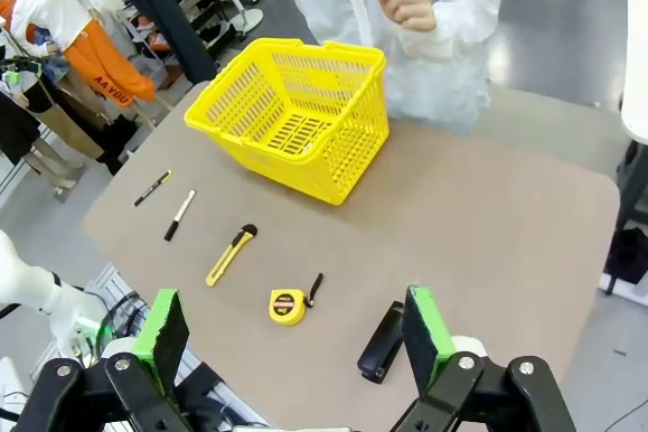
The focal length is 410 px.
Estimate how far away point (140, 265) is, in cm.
87.0
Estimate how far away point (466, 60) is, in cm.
76.9
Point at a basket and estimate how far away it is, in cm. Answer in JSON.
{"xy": [296, 110], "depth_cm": 94.6}
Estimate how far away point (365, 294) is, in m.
0.615
